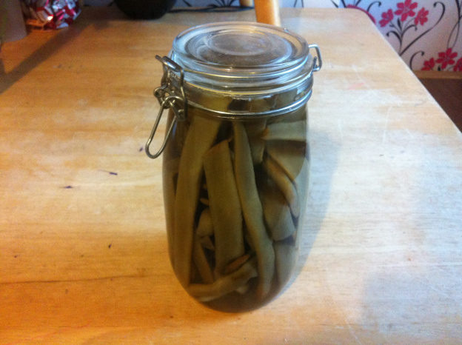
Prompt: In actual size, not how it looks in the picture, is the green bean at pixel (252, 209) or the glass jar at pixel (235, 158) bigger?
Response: The glass jar is the larger one.

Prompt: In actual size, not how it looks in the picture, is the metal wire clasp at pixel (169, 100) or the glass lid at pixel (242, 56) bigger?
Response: The glass lid is the larger one.

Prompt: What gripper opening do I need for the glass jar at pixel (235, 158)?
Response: Roughly 4.5 inches.

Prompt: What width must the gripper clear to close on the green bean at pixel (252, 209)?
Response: Approximately 0.5 inches.

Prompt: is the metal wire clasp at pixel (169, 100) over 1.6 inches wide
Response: no

